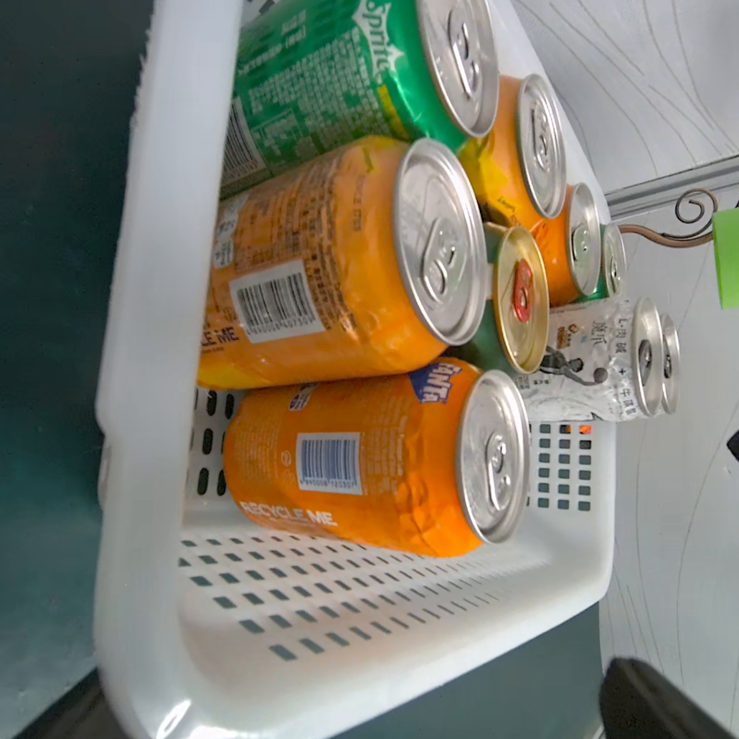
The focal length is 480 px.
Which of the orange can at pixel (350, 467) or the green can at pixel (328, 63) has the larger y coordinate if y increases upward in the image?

the green can

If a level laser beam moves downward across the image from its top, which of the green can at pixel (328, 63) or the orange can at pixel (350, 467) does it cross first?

the green can

